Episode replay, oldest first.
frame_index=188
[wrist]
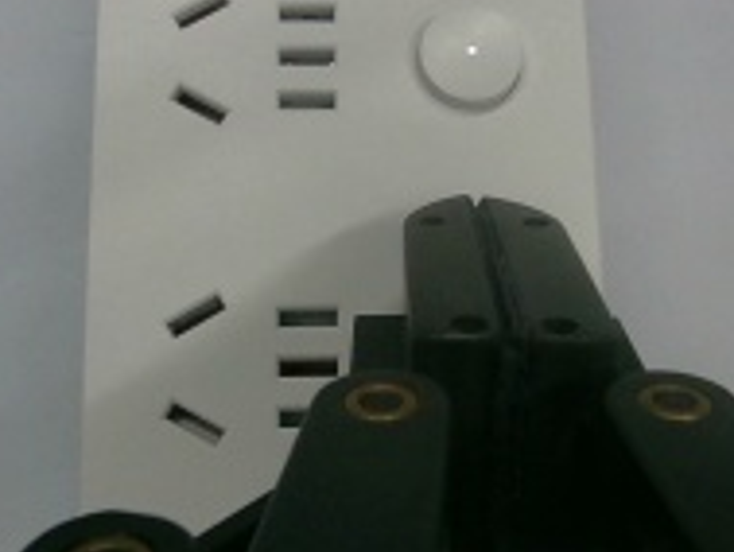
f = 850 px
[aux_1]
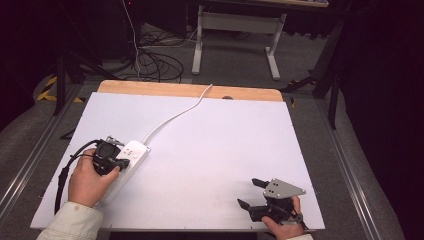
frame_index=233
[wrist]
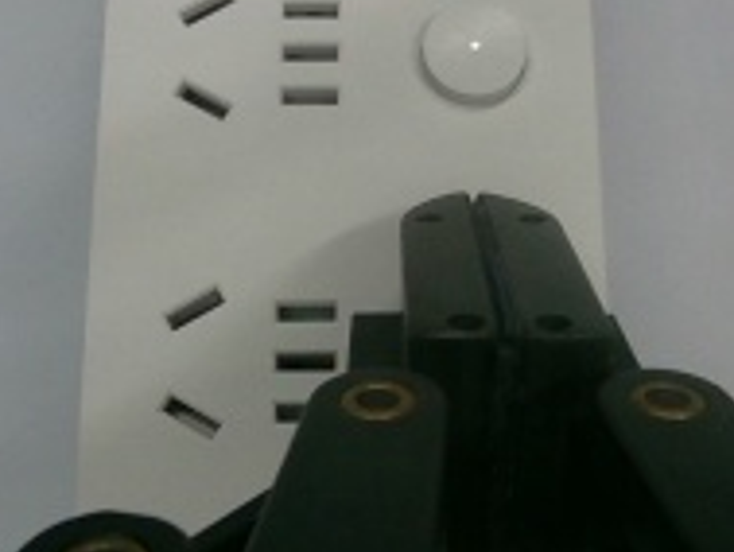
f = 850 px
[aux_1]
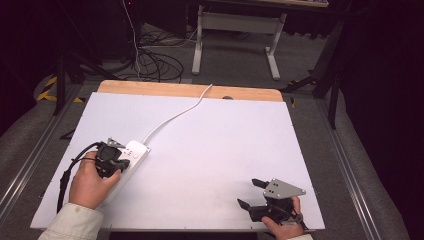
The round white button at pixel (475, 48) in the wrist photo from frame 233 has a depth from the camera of 0.11 m.
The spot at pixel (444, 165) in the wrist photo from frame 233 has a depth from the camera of 0.11 m.
